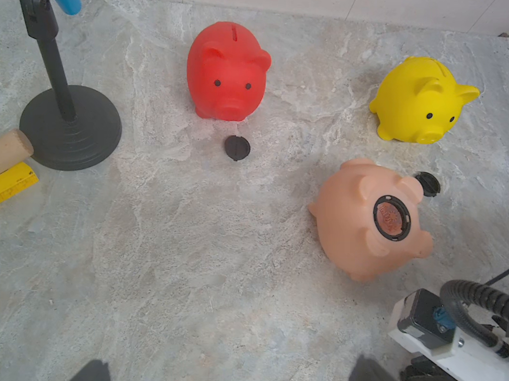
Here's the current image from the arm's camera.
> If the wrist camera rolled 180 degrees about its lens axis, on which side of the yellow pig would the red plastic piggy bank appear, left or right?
right
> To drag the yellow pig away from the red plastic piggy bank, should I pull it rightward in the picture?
yes
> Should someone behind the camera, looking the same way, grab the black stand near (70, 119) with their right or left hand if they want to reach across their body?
right
